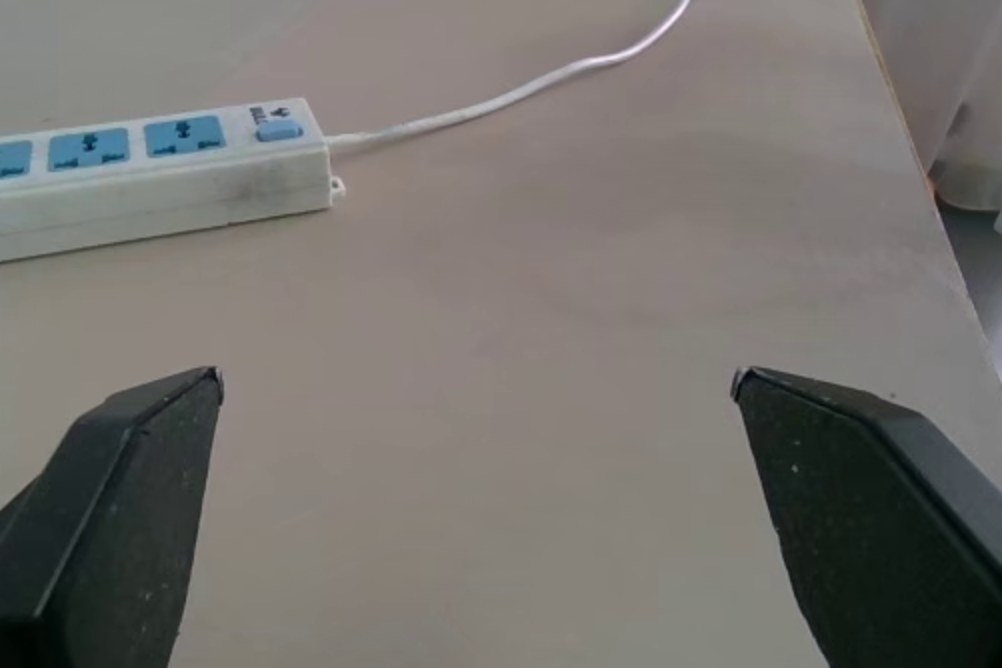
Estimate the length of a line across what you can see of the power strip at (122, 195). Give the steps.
Physical size: about 5.2 cm
Opposite edges: (112, 124), (129, 239)
Apparent size = sqrt((129 - 112)^2 + (239 - 124)^2) = 116 px
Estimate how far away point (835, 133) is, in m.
0.424
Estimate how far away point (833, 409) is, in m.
0.082
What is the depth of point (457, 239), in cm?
34.8
